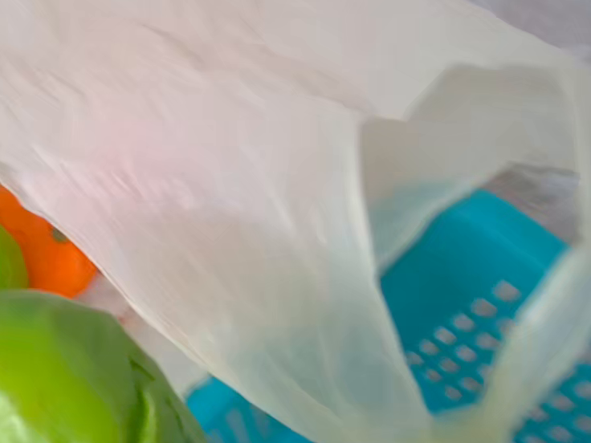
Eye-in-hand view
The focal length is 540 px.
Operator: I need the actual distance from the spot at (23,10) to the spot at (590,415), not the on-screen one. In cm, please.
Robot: approx. 24.4 cm
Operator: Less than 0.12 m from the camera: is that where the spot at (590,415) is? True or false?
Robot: false
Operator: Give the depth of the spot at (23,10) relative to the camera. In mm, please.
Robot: approx. 165 mm
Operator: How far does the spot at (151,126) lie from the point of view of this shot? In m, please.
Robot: approx. 0.164 m
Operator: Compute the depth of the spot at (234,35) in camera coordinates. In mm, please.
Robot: approx. 190 mm
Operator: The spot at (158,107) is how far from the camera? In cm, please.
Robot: approx. 16.6 cm
